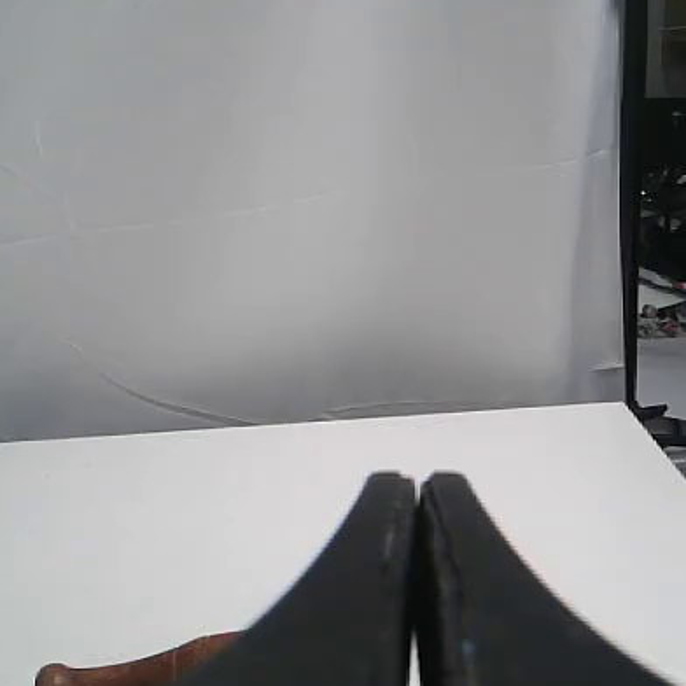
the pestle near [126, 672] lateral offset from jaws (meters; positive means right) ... -0.131
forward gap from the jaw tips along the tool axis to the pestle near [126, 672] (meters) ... 0.233
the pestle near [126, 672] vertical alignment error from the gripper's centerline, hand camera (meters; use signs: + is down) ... 0.220
